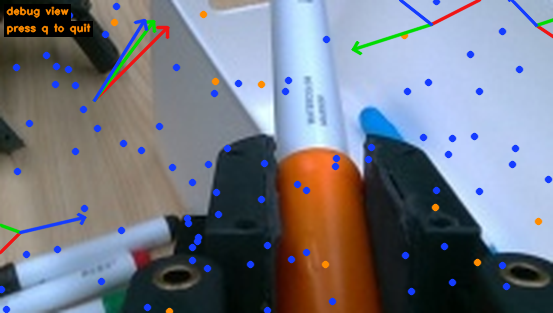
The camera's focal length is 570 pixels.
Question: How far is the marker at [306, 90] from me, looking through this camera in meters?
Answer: 0.120 metres, roughly.

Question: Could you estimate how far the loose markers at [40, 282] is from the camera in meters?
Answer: Roughly 0.288 metres from the viewpoint.

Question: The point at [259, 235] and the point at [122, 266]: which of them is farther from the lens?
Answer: The point at [122, 266] is deeper.

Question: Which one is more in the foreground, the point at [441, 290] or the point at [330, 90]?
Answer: The point at [441, 290] is in front.

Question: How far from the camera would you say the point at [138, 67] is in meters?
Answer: Its depth is about 0.424 metres.

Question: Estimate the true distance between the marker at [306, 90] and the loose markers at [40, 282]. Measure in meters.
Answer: Close to 0.224 metres.

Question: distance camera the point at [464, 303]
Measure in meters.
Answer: Its depth is about 0.072 metres.

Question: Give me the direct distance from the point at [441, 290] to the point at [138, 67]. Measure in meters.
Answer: Roughly 0.380 metres in a straight line.

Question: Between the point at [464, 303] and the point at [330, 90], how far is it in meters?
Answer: Close to 0.061 metres.

